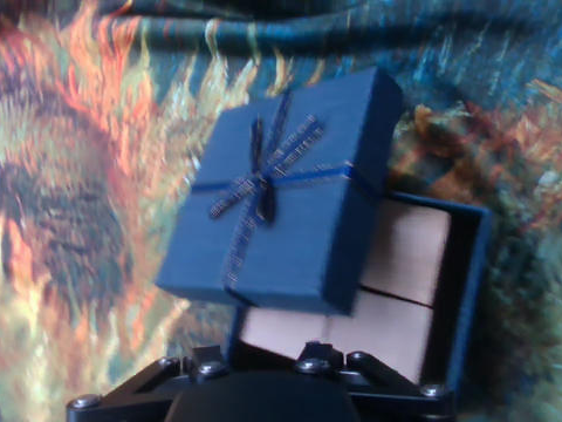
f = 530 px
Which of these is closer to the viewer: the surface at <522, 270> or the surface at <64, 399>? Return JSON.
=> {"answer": "surface at <522, 270>"}
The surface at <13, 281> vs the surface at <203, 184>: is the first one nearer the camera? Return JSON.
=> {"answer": false}
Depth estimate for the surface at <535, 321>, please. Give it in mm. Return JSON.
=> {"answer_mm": 368}
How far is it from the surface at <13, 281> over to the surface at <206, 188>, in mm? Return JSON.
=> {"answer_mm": 238}
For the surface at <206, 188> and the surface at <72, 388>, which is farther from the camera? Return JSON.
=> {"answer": "surface at <72, 388>"}
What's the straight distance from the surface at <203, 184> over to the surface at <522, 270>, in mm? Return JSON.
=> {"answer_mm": 237}
